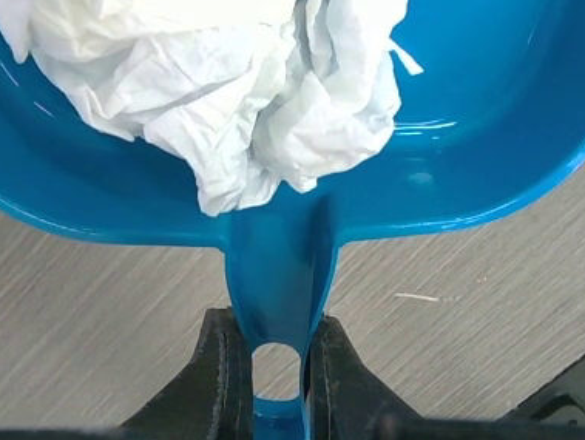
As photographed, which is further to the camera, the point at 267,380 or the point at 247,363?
the point at 267,380

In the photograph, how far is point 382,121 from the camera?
0.307 feet

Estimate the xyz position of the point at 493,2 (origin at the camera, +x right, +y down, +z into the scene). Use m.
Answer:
(0.036, -0.039, 0.110)

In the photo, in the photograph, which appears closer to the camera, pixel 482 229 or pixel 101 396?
pixel 482 229

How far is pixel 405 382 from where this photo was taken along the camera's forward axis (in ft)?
1.145

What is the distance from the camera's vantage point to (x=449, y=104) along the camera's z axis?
11.9 cm

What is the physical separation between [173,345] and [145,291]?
0.118 ft

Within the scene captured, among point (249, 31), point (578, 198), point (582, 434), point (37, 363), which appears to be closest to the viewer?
point (582, 434)

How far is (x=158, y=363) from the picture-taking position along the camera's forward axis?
1.117ft

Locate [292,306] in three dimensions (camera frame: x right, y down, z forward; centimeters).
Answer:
(0.0, 1.8, 12.4)

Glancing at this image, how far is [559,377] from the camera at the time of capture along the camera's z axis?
35.0 cm

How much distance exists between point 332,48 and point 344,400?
0.051 m

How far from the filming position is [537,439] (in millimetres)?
34

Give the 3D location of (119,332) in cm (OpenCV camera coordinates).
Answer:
(-9.6, 6.3, 33.3)

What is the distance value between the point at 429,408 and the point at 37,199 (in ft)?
0.999

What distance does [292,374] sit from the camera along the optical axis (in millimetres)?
345

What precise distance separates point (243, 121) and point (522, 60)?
0.183ft

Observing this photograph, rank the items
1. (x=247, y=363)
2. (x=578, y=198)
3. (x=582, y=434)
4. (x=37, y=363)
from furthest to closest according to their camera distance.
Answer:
(x=37, y=363) → (x=578, y=198) → (x=247, y=363) → (x=582, y=434)

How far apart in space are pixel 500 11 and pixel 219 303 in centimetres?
24.5

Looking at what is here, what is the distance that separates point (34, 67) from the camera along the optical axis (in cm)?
10.7

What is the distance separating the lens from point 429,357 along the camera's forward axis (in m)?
0.343

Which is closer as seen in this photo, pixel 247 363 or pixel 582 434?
pixel 582 434

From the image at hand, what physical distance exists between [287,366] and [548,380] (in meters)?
0.155
